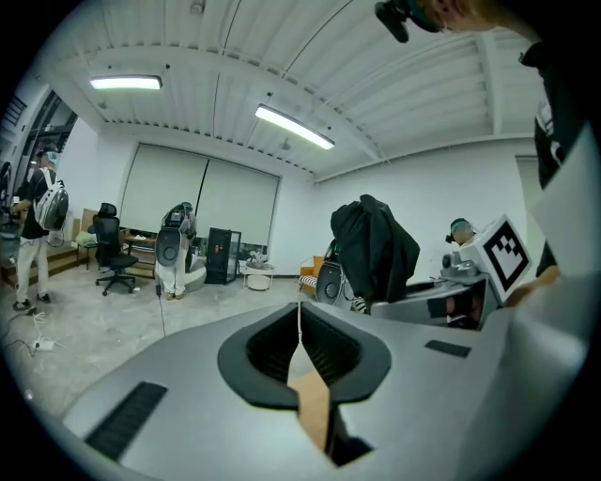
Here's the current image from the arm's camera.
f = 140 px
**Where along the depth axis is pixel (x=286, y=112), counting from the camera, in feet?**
~5.7 ft

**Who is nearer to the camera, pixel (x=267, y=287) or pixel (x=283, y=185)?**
Pixel (x=267, y=287)

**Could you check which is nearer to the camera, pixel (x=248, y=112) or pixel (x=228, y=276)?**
Pixel (x=248, y=112)

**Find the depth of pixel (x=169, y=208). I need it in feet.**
~7.6 ft

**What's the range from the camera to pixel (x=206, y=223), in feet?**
~9.1 ft

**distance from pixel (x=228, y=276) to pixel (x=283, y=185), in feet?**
~8.2 ft

